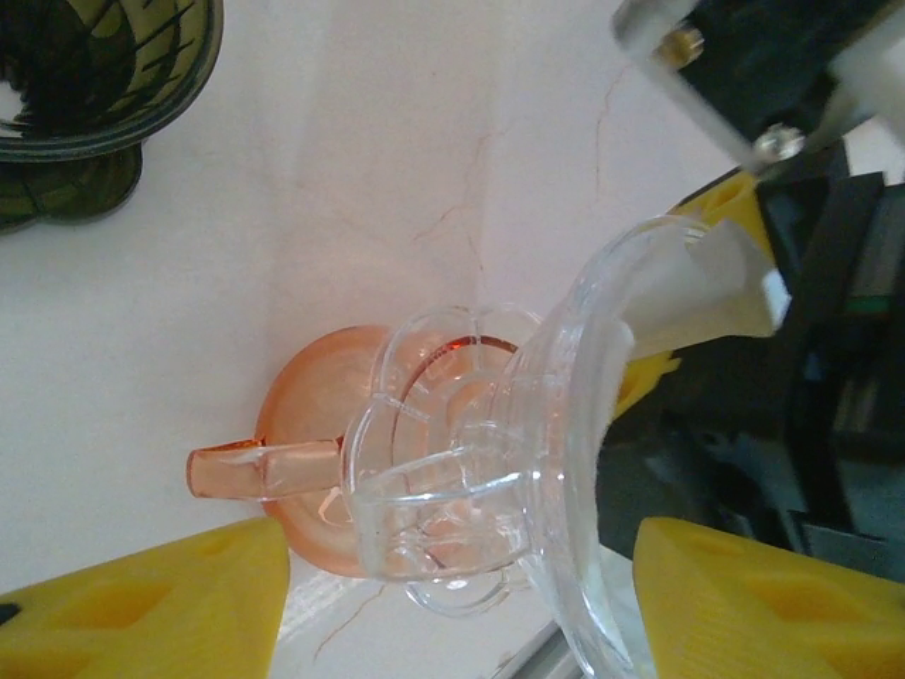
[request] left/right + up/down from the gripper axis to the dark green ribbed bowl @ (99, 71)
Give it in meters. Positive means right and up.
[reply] -0.118, 0.073
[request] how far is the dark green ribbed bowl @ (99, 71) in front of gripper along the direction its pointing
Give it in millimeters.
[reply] 129
